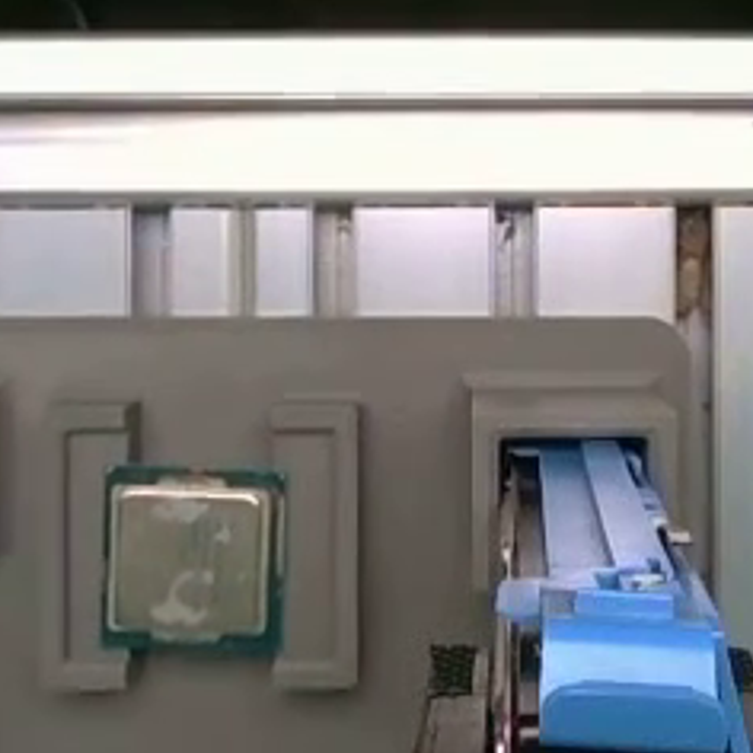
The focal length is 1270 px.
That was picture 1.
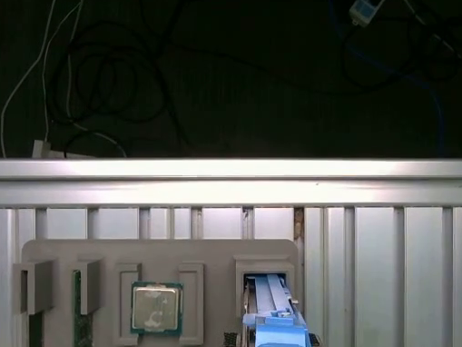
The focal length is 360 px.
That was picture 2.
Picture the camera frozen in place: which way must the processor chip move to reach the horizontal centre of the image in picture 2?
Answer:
right
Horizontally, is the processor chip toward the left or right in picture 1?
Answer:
left
